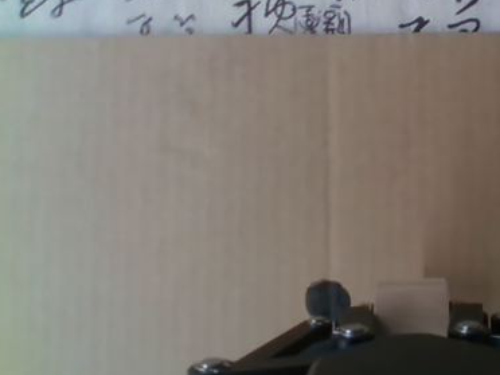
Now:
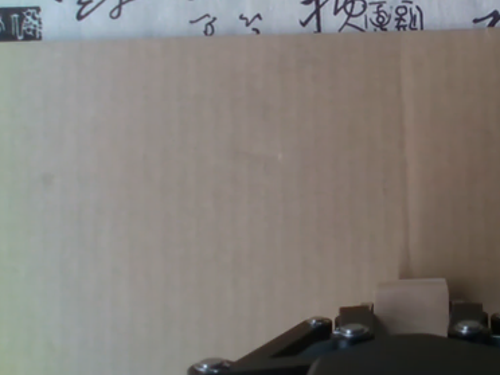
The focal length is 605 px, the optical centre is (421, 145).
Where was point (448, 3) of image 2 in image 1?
[375, 8]
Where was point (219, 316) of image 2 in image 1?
[145, 304]
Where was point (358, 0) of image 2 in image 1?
[288, 4]
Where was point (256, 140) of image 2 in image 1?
[185, 136]
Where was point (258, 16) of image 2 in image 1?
[192, 17]
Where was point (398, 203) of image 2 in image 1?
[320, 200]
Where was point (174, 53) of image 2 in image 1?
[109, 51]
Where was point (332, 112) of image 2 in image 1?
[259, 111]
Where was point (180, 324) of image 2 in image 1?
[108, 311]
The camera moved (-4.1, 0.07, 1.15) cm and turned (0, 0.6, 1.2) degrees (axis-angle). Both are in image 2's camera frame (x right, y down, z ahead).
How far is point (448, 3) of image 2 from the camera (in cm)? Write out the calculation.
Same point in image 1: (375, 8)
Lens distortion: small
Corrected for the turn = (375, 8) rotated by (0, -0.6, -1.2) degrees = (366, 9)
Parallax in x = 366 − 448 = -82 px
Pixels from centre = 366 − 421 = -55 px
Depth = (focal length × move right − pixels from centre × move ahead) ÷ parallax = (605 × (-4.1) − (-55) × 1.15) ÷ (-82) = (-2480.5 − (-63.25)) ÷ (-82) = -2417.25 ÷ (-82) = 29.5 cm
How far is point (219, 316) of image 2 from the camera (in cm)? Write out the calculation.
Same point in image 1: (145, 304)
Lens distortion: small
Corrected for the turn = (145, 304) rotated by (0, -0.6, -1.2) degrees = (141, 311)
Parallax in x = 141 − 219 = -78 px
Pixels from centre = 141 − 421 = -280 px
Depth = (focal length × move right − pixels from centre × move ahead) ÷ parallax = (605 × (-4.1) − (-280) × 1.15) ÷ (-78) = (-2480.5 − (-322)) ÷ (-78) = -2158.5 ÷ (-78) = 27.7 cm
